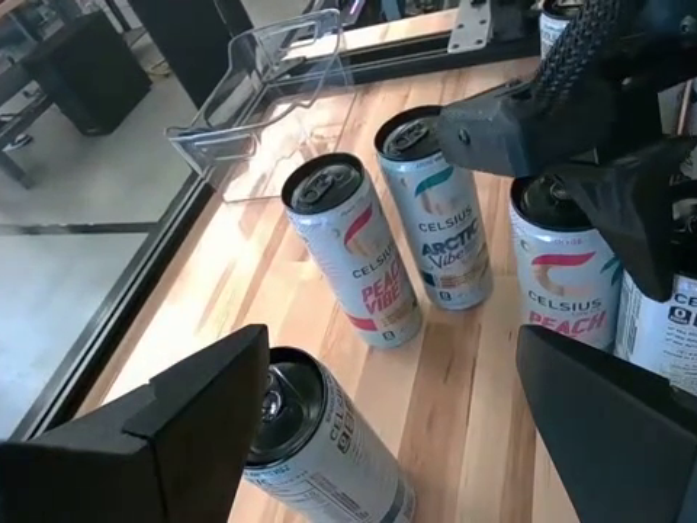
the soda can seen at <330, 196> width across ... 5 centimeters
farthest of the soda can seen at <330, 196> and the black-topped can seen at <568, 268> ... the soda can
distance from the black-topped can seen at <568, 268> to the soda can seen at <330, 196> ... 14 centimeters
